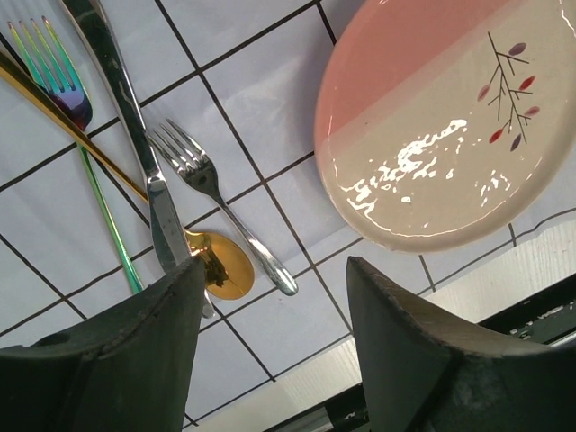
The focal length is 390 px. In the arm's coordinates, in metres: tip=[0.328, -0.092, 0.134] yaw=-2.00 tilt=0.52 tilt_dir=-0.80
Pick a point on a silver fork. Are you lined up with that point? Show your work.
Silver fork: at (177, 146)
Where the gripper would land: (239, 173)
Error right in the picture ≈ -0.038 m
Error up in the picture ≈ 0.021 m
Picture right, in the arm's axes = (cos(yaw), sin(yaw)) = (cos(-2.00), sin(-2.00)) = (-0.416, -0.909)
Picture up, in the arm's axes = (-sin(yaw), cos(yaw)) = (0.909, -0.416)
Move = error right * picture right + error up * picture up = -0.038 * (-0.416, -0.909) + 0.021 * (0.909, -0.416) = (0.035, 0.026) m
Goal = tip + move = (0.328, -0.092) + (0.035, 0.026) = (0.363, -0.066) m
Distance to move = sqrt(0.035^2 + 0.026^2) = 0.044 m
Lined up (within 0.02 m)? 0.044 >= 0.02, so no
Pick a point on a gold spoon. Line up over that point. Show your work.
Gold spoon: at (230, 276)
Where the gripper would land: (239, 173)
Error right in the picture ≈ -0.010 m
Error up in the picture ≈ -0.071 m
Picture right, in the arm's axes = (cos(yaw), sin(yaw)) = (cos(-2.00), sin(-2.00)) = (-0.416, -0.909)
Picture up, in the arm's axes = (-sin(yaw), cos(yaw)) = (0.909, -0.416)
Move = error right * picture right + error up * picture up = -0.010 * (-0.416, -0.909) + (-0.071) * (0.909, -0.416) = (-0.060, 0.039) m
Goal = tip + move = (0.328, -0.092) + (-0.060, 0.039) = (0.268, -0.053) m
Distance to move = sqrt((-0.060)^2 + 0.039^2) = 0.072 m
Lined up before moving (within 0.02 m)? 0.072 >= 0.02, so no
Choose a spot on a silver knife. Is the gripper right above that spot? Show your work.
Silver knife: at (169, 247)
Where the gripper would land: (239, 173)
Error right in the picture ≈ -0.050 m
Error up in the picture ≈ -0.046 m
Picture right, in the arm's axes = (cos(yaw), sin(yaw)) = (cos(-2.00), sin(-2.00)) = (-0.416, -0.909)
Picture up, in the arm's axes = (-sin(yaw), cos(yaw)) = (0.909, -0.416)
Move = error right * picture right + error up * picture up = -0.050 * (-0.416, -0.909) + (-0.046) * (0.909, -0.416) = (-0.021, 0.065) m
Goal = tip + move = (0.328, -0.092) + (-0.021, 0.065) = (0.307, -0.027) m
Distance to move = sqrt((-0.021)^2 + 0.065^2) = 0.068 m
Lined up (within 0.02 m)? 0.068 >= 0.02, so no
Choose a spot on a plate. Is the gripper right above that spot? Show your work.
Plate: at (453, 103)
Where the gripper would land: (239, 173)
Error right in the picture ≈ 0.150 m
Error up in the picture ≈ 0.043 m
Picture right, in the arm's axes = (cos(yaw), sin(yaw)) = (cos(-2.00), sin(-2.00)) = (-0.416, -0.909)
Picture up, in the arm's axes = (-sin(yaw), cos(yaw)) = (0.909, -0.416)
Move = error right * picture right + error up * picture up = 0.150 * (-0.416, -0.909) + 0.043 * (0.909, -0.416) = (-0.023, -0.154) m
Goal = tip + move = (0.328, -0.092) + (-0.023, -0.154) = (0.305, -0.246) m
Distance to move = sqrt((-0.023)^2 + (-0.154)^2) = 0.156 m
Lined up (within 0.02 m)? 0.156 >= 0.02, so no
